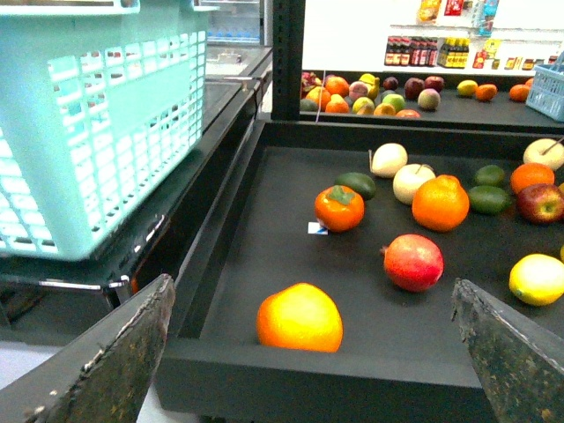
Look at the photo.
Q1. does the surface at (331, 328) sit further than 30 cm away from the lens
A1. yes

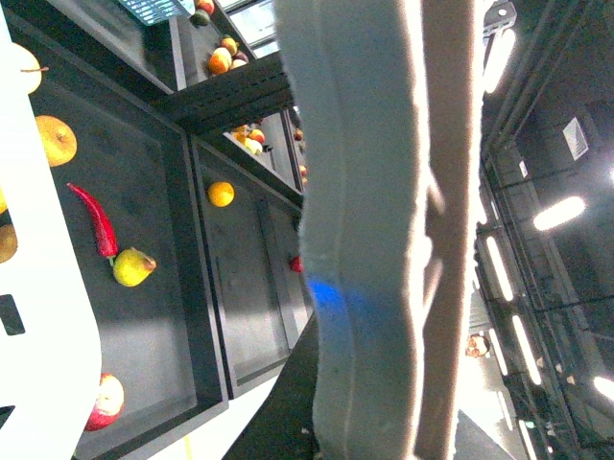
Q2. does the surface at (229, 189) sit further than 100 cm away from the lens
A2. yes

